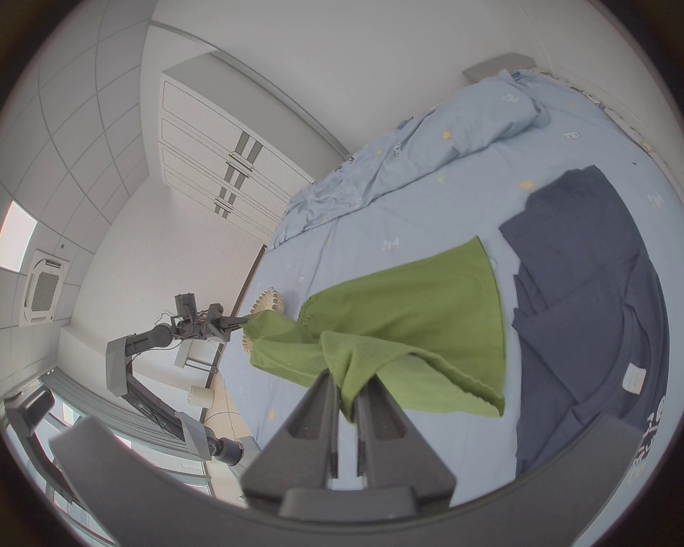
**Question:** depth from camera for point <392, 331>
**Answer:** 0.30 m

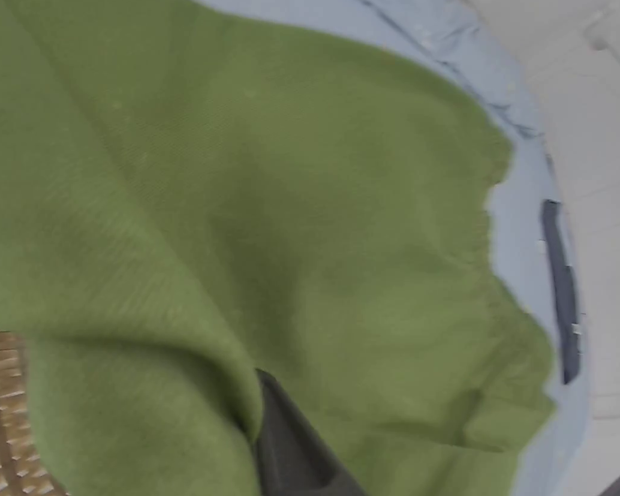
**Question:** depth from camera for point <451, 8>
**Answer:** 0.56 m

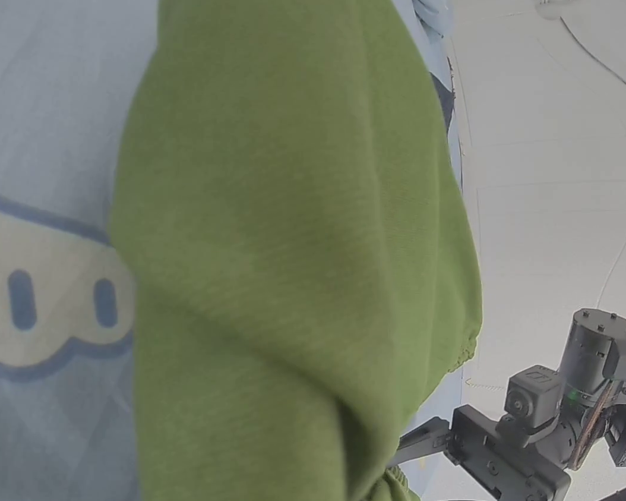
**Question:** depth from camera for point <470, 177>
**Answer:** 0.84 m

